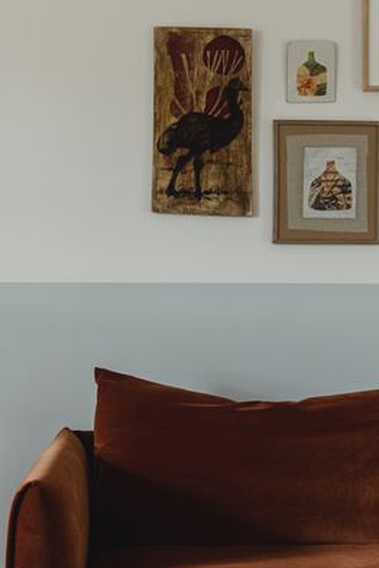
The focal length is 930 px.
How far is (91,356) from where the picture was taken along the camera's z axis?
2.91 m

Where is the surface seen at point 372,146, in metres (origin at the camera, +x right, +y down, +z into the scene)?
(0.57, -0.43, 2.95)

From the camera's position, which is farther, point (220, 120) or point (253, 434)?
point (220, 120)

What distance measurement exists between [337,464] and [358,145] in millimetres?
1089

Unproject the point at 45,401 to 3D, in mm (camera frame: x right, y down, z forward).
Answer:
(-450, 366, 2890)

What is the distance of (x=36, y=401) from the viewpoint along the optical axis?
9.47 ft

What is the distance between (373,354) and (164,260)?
2.37 feet

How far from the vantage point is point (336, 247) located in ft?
9.67

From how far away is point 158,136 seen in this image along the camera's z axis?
292 cm

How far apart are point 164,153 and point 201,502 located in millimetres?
1149

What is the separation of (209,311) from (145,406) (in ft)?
1.98

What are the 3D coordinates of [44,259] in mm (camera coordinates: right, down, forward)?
(-453, -76, 2908)

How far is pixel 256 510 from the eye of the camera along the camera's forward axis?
89.8 inches

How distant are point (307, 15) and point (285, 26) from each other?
78mm

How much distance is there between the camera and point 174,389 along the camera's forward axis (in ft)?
8.16

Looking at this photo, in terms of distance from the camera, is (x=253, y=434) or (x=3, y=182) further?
(x=3, y=182)

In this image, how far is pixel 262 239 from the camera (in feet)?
9.64

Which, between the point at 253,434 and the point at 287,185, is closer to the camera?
the point at 253,434

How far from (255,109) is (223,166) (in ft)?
0.70

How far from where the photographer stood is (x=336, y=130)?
9.69 ft

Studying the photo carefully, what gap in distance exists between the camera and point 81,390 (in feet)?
9.51
